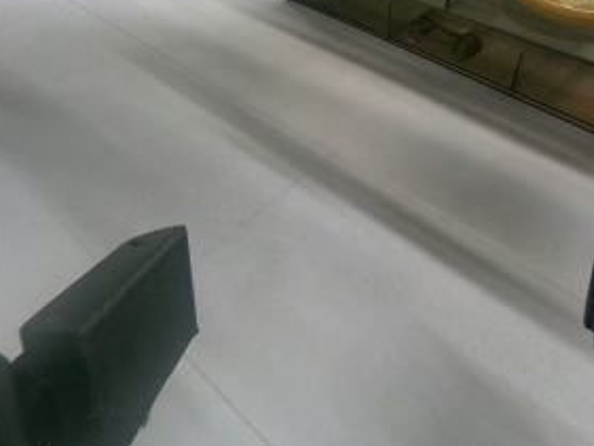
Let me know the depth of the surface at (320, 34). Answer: 252 mm
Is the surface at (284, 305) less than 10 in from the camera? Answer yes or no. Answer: yes
